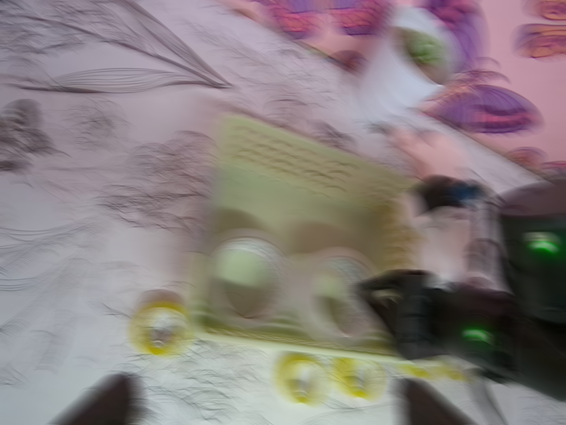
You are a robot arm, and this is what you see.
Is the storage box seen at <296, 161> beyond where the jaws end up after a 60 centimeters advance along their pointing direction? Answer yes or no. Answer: No
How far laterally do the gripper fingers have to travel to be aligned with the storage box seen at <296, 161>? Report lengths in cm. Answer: Right by 3.5 centimeters
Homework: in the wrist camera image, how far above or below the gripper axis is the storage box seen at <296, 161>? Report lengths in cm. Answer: Up by 0.6 centimeters
